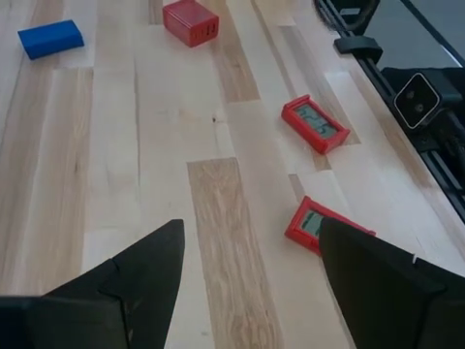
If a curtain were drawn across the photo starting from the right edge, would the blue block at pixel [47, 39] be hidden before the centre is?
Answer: no
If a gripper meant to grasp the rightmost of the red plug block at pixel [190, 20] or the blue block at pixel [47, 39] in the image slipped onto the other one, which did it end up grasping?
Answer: the blue block
